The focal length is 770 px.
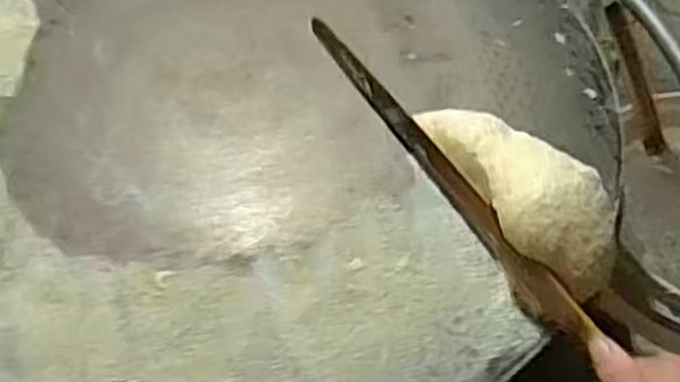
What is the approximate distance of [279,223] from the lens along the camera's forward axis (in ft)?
1.82

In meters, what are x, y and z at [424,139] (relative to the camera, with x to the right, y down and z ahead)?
(0.064, -0.039, 0.572)

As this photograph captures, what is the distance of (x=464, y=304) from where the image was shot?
20.45 inches

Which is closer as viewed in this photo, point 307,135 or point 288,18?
point 307,135

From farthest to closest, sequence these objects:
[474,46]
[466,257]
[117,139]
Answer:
[474,46] > [117,139] > [466,257]

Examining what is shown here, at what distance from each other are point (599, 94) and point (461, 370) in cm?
27.8

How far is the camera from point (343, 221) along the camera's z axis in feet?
1.82

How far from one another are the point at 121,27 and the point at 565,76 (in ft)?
1.26

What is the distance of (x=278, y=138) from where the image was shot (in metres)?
0.60

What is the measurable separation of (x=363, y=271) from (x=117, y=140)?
0.705 ft

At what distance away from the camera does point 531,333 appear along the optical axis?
509 mm

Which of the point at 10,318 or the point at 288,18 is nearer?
the point at 10,318

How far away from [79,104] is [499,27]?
1.188ft

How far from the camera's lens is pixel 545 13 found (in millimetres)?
694

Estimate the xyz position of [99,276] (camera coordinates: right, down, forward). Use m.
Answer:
(-0.159, 0.057, 0.528)

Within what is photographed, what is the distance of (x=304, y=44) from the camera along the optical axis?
0.65m

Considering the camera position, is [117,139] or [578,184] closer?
[578,184]

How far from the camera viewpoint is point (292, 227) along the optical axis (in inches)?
21.72

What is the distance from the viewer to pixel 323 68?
25.07 inches

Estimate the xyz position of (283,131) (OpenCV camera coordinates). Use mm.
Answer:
(-43, -47, 601)

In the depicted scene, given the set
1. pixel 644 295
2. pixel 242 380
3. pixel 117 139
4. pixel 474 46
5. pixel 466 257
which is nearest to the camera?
pixel 242 380

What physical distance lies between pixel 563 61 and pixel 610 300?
24.7 cm

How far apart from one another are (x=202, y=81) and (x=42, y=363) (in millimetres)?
249
